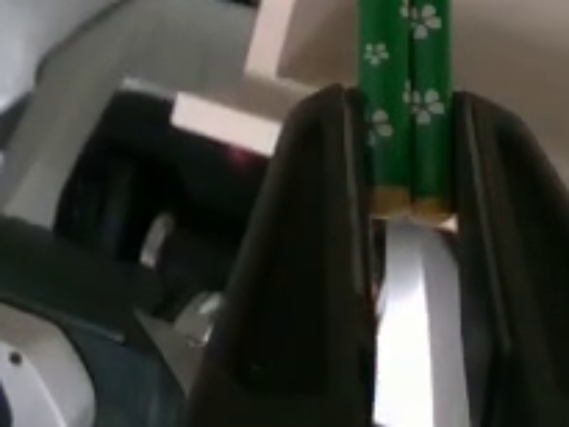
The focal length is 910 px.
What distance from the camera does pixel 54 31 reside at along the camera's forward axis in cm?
108.4

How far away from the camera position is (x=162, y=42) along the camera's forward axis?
2.889ft

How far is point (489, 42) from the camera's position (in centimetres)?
58.9

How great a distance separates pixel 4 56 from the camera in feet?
3.696

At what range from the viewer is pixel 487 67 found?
590 mm

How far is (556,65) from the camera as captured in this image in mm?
577
